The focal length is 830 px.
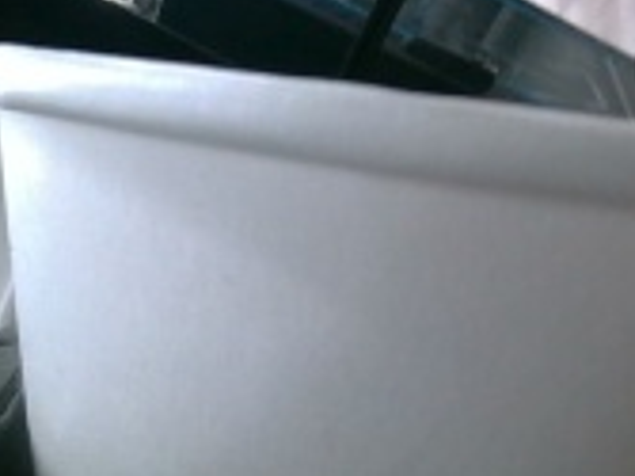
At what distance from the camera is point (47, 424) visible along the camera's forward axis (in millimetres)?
68

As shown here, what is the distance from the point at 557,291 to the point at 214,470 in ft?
0.09

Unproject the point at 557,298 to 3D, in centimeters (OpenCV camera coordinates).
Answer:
(1.4, 0.4, 4.8)

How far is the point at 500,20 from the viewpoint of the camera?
192.2cm

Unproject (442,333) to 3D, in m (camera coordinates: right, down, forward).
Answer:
(0.008, 0.006, 0.050)

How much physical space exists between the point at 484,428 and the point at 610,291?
0.01 meters

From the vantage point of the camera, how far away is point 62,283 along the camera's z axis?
0.204 ft

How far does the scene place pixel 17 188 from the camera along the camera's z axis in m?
0.07

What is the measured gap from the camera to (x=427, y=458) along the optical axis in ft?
0.17

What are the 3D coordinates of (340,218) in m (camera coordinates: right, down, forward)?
(0.001, -0.001, 0.049)

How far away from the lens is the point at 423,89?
62.32 inches

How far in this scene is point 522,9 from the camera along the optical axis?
6.651 ft

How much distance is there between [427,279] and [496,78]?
1.73 metres

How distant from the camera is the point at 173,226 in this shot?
0.05m

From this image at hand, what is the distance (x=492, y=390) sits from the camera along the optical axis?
0.164 feet
